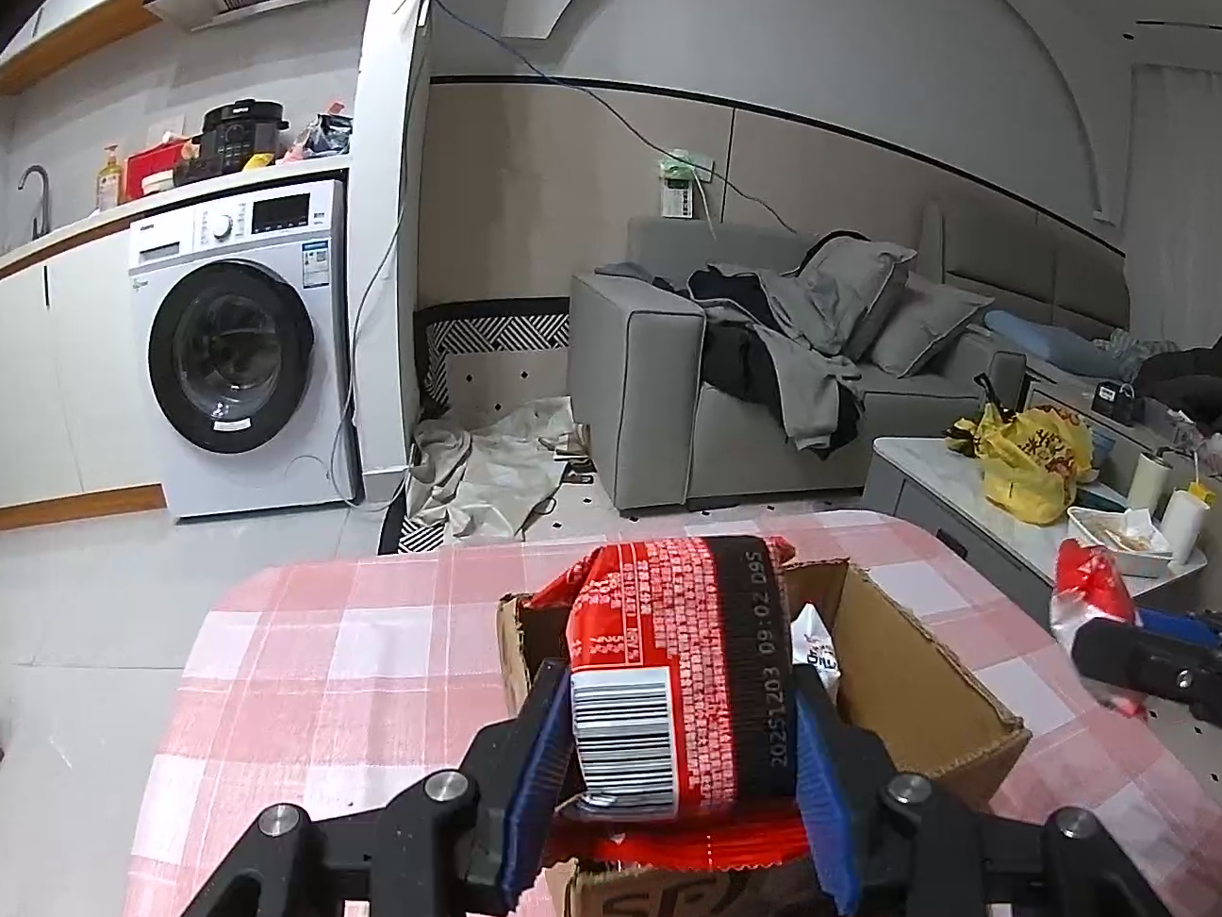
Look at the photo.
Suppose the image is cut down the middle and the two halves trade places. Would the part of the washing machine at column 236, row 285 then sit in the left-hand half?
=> no
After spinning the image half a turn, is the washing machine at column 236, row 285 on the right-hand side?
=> yes
